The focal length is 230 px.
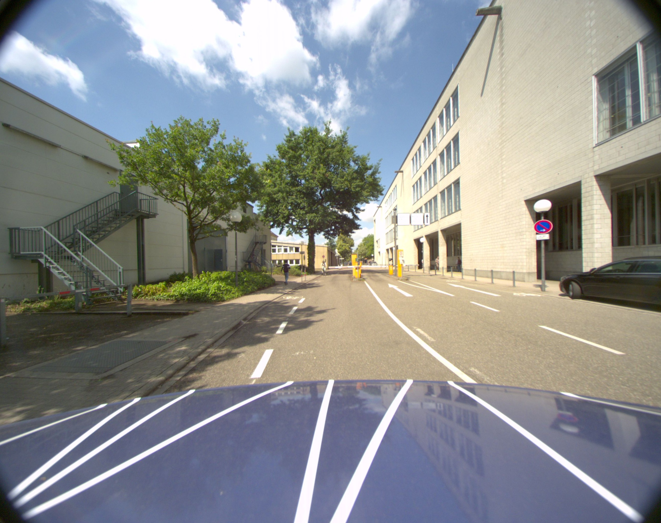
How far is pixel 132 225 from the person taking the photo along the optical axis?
41.9 ft

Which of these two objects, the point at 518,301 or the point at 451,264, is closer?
the point at 518,301

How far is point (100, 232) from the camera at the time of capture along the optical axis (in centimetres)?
1109

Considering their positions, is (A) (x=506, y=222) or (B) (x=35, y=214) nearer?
(B) (x=35, y=214)

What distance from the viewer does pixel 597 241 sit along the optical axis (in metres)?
9.65

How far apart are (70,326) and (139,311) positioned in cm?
173

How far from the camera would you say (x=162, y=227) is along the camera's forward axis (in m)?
15.0

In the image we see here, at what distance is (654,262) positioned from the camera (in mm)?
9830

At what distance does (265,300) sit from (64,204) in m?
9.22

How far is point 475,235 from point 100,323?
2226cm

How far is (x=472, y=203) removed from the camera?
1912 cm

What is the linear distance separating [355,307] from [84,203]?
12890 millimetres

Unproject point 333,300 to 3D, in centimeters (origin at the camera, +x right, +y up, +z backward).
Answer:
(6, -154, -998)

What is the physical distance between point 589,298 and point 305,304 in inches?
382

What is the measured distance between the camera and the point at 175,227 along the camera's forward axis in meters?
16.2

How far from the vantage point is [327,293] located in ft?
40.3

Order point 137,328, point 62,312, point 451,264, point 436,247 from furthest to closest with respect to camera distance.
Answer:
point 436,247
point 451,264
point 62,312
point 137,328

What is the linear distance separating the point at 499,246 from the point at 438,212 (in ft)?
37.4

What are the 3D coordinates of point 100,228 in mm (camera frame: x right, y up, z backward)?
(-10947, 1668, -10982)

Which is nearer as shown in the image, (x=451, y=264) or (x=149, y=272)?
(x=149, y=272)

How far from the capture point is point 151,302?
8.77 meters

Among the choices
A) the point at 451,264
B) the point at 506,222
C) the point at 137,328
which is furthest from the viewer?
the point at 451,264

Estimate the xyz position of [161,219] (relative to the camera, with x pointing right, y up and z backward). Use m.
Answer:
(-10.99, 2.89, -15.02)
